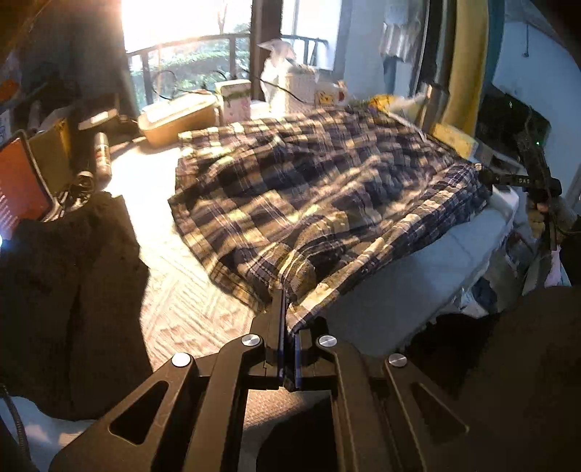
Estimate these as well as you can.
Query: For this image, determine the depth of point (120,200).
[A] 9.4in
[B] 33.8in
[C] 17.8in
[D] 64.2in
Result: [A]
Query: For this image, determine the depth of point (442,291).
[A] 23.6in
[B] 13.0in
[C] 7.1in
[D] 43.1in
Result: [C]
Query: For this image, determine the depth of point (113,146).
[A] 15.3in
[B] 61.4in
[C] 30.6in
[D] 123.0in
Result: [A]
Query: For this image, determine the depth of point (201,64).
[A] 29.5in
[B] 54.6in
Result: [B]
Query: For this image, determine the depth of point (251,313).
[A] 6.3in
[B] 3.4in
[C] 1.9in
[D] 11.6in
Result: [A]
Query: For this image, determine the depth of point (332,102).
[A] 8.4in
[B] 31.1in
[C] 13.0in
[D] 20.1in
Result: [D]
